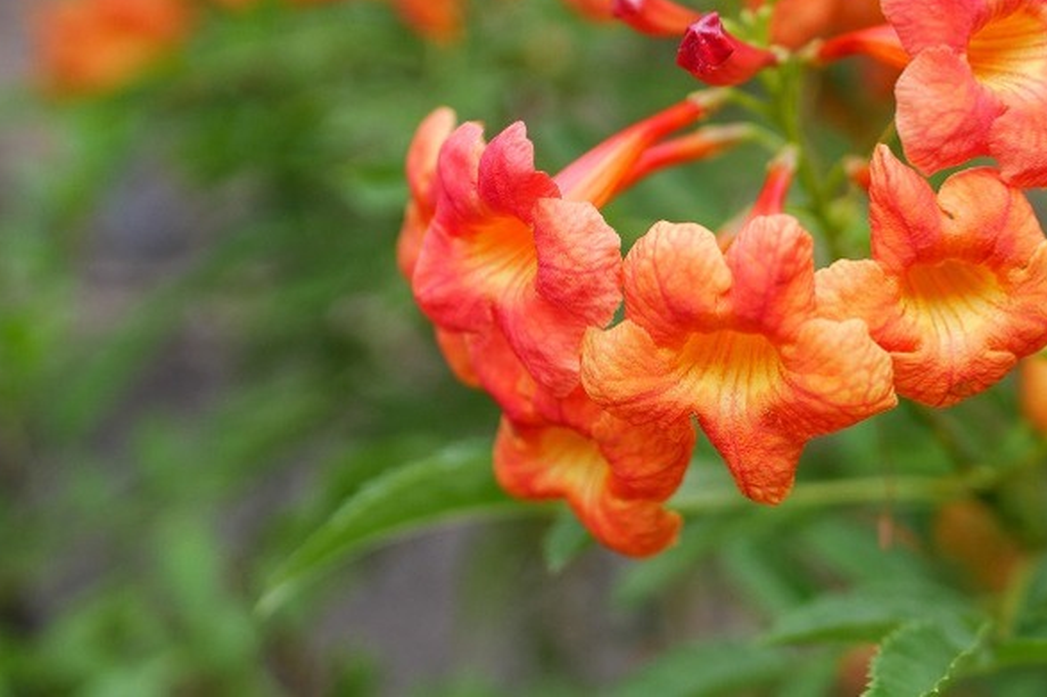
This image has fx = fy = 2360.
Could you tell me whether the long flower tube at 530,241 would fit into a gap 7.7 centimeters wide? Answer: Yes.
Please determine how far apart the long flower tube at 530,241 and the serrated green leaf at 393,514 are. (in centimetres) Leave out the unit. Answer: 6.4
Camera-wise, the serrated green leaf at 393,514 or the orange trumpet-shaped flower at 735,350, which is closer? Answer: orange trumpet-shaped flower
